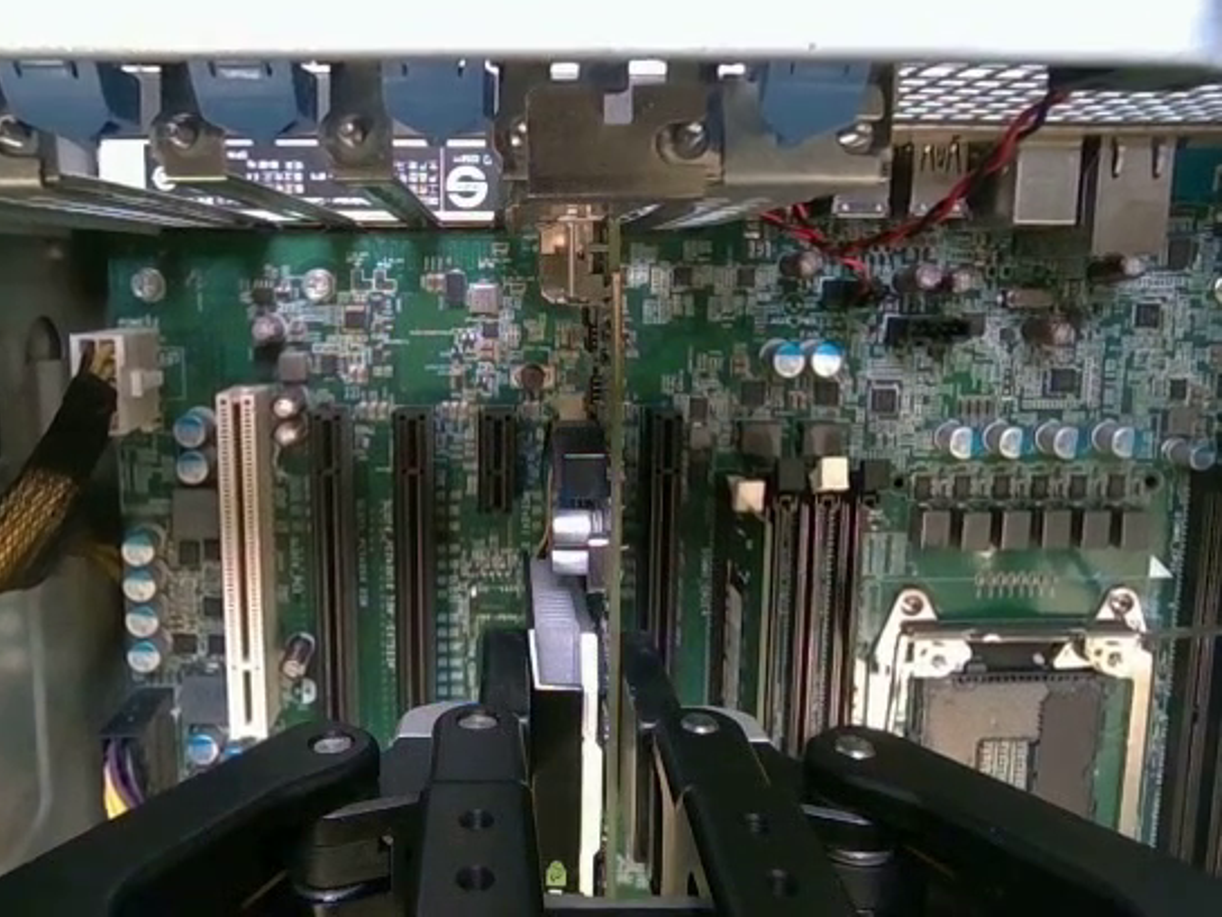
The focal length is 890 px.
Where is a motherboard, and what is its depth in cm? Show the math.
Pixel: (915, 461)
Edge pixels: (124, 551), (1190, 500)
Size in the image = √((1190 − 124)² + (551 − 500)²) = 1067 px
Real size ≈ 27.1 cm
Depth = focal length × real size / size in the image = 890 × 27.1 / 1067 = 22.6 cm
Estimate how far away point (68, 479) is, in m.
0.16
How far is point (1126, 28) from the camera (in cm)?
6.5
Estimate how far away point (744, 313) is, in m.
0.22
